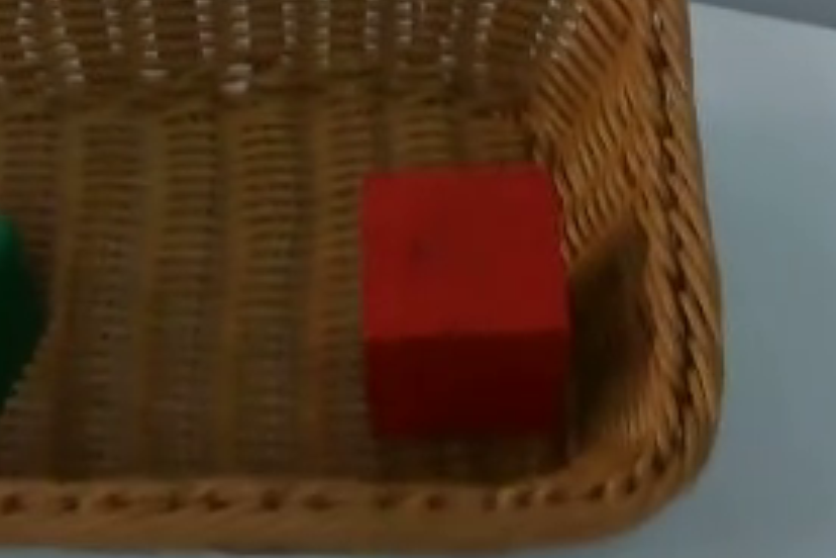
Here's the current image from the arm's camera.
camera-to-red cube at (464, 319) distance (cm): 44
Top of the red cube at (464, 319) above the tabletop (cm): 7
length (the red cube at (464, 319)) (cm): 7
